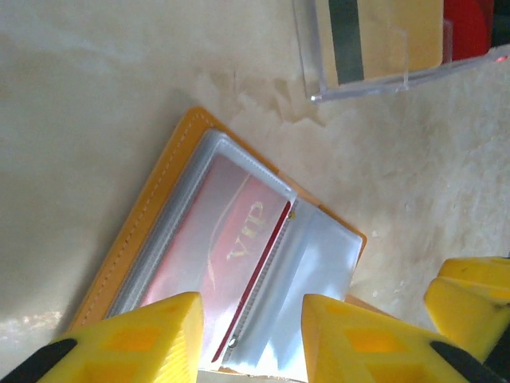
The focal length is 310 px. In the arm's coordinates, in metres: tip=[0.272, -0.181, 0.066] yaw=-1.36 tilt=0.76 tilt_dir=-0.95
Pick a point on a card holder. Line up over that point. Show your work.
Card holder: pixel (220, 227)
Going straight down, the gripper lands at: (181, 264)
Gap right in the picture ≈ 0.019 m
Gap up in the picture ≈ 0.013 m
Picture right, in the arm's axes = (cos(yaw), sin(yaw)) = (cos(-1.36), sin(-1.36)) = (0.209, -0.978)
Picture up, in the arm's axes = (-sin(yaw), cos(yaw)) = (0.978, 0.209)
Move = gap right × picture right + gap up × picture up = 0.019 × (0.209, -0.978) + 0.013 × (0.978, 0.209) = (0.017, -0.016) m
Target = tip + move = (0.272, -0.181) + (0.017, -0.016) = (0.289, -0.197) m
Length of the move = √(0.017² + (-0.016)²) = 0.023 m
Already lined up (within 0.02 m)? 0.023 ≥ 0.02, so no
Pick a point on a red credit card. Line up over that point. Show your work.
Red credit card: pixel (217, 254)
Going straight down, the gripper lands at: (181, 264)
Gap right in the picture ≈ 0.017 m
Gap up in the picture ≈ 0.000 m
Picture right, in the arm's axes = (cos(yaw), sin(yaw)) = (cos(-1.36), sin(-1.36)) = (0.209, -0.978)
Picture up, in the arm's axes = (-sin(yaw), cos(yaw)) = (0.978, 0.209)
Move = gap right × picture right + gap up × picture up = 0.017 × (0.209, -0.978) + 0.000 × (0.978, 0.209) = (0.004, -0.017) m
Target = tip + move = (0.272, -0.181) + (0.004, -0.017) = (0.276, -0.198) m
Length of the move = √(0.004² + (-0.017)²) = 0.017 m
Already lined up (within 0.02 m)? 0.017 < 0.02, so yes
